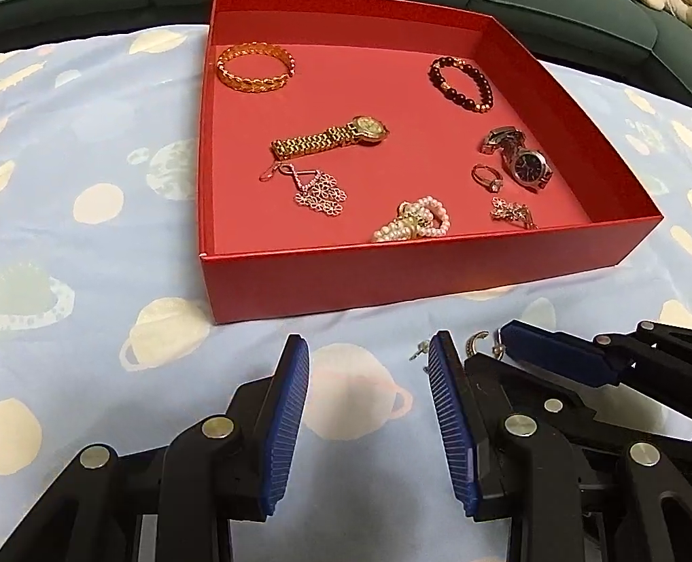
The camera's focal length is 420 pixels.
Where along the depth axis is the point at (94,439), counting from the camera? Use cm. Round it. 13 cm
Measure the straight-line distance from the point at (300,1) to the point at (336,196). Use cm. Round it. 17 cm
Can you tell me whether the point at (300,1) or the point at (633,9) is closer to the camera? the point at (300,1)
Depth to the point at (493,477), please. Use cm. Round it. 7 cm
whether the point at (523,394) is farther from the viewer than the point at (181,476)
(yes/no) yes
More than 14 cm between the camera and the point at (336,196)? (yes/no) yes
